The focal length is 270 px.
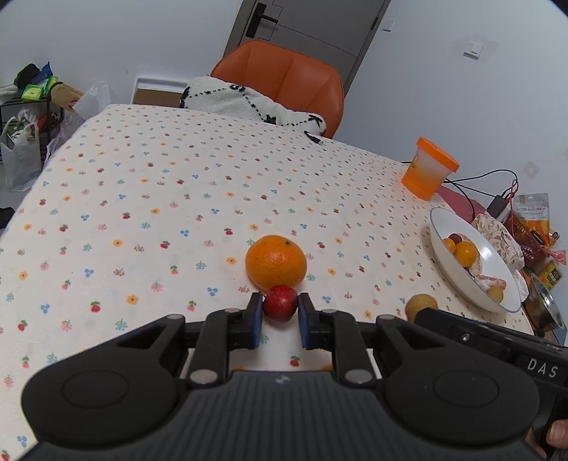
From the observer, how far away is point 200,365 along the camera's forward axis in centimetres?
6.5

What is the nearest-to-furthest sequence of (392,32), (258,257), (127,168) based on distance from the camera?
(258,257) → (127,168) → (392,32)

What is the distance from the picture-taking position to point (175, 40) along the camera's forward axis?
3.618 feet

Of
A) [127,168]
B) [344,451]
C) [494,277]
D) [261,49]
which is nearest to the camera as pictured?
[344,451]

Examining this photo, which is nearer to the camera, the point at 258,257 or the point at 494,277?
the point at 258,257

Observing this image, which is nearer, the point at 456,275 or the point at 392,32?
the point at 456,275

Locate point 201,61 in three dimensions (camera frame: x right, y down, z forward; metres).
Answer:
(-0.470, -1.033, 1.250)

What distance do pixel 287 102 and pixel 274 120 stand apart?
0.138 metres

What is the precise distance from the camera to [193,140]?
321 millimetres

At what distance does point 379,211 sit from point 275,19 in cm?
148.1

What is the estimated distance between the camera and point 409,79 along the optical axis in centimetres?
112.1

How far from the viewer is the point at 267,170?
324 millimetres

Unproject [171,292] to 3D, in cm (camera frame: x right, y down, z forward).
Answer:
(-7.2, 3.6, 15.9)

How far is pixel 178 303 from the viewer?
0.155 meters

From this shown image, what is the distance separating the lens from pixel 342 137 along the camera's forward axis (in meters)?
1.683

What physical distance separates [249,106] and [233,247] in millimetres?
672

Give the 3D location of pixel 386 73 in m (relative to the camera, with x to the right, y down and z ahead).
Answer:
(0.627, -0.977, 1.269)

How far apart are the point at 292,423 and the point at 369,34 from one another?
1983 millimetres

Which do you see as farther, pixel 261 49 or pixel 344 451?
pixel 261 49

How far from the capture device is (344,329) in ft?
0.293

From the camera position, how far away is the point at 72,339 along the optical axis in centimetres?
10.7

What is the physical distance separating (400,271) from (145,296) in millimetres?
247
